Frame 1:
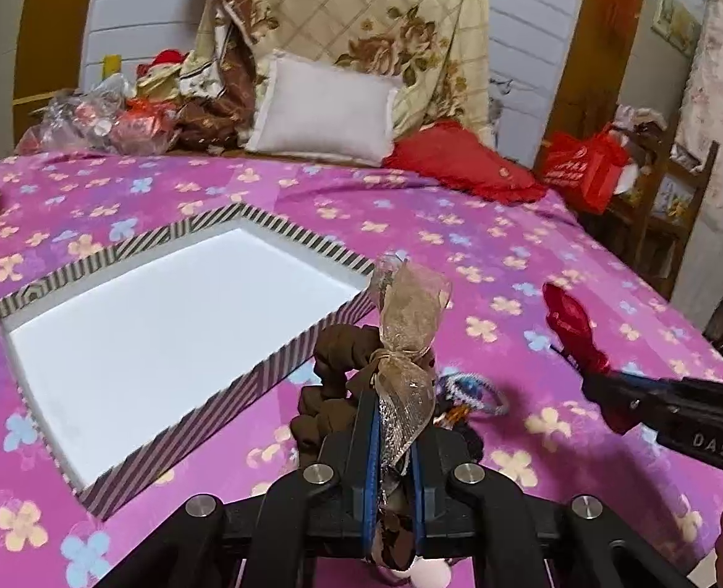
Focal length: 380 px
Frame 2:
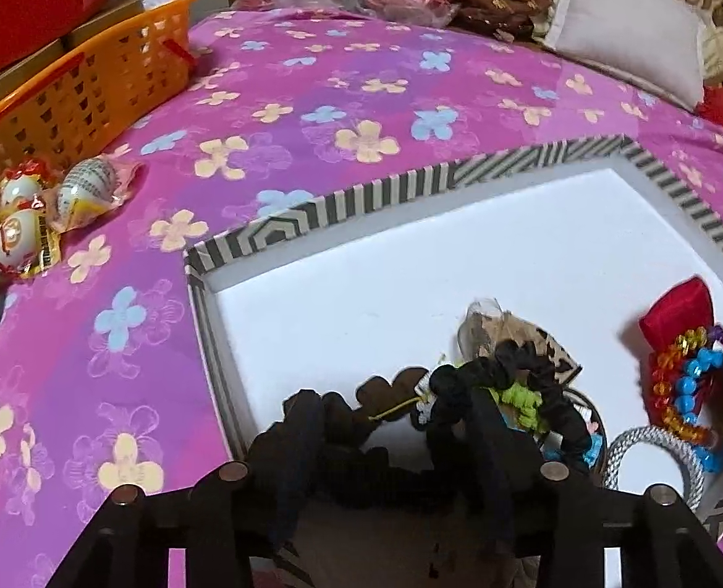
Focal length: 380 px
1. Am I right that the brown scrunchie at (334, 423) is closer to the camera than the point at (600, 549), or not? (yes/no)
no
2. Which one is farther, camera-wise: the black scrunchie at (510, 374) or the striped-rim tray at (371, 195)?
The striped-rim tray sits farther back.
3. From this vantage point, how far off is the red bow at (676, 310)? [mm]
Approximately 139 millimeters.
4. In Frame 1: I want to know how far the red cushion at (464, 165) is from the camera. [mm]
The red cushion at (464, 165) sits about 884 millimeters away.
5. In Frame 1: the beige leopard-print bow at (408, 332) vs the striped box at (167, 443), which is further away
The striped box, it's more distant.
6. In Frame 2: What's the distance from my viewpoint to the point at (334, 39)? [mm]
That's 473 millimeters.
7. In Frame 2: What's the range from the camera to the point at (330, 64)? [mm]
The point at (330, 64) sits about 400 millimeters away.
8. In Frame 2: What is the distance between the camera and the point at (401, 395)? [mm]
Depth: 143 millimeters.
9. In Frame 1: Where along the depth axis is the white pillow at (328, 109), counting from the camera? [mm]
Maybe 996 millimeters.
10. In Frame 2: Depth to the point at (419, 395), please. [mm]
139 millimeters from the camera.
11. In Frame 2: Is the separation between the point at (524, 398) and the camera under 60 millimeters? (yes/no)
no
